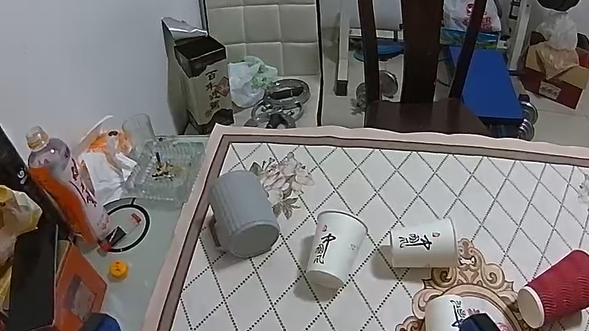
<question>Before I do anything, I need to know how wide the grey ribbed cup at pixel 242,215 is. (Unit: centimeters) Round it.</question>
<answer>Roughly 8 centimeters.</answer>
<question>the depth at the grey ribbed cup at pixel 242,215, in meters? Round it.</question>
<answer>About 0.55 meters from the camera.</answer>
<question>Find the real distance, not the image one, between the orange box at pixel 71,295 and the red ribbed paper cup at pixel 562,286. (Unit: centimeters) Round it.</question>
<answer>Close to 65 centimeters.</answer>
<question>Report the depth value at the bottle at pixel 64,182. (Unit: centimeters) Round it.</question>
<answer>Close to 53 centimeters.</answer>
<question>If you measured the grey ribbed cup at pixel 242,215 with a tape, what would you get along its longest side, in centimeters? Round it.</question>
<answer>That's around 13 centimeters.</answer>
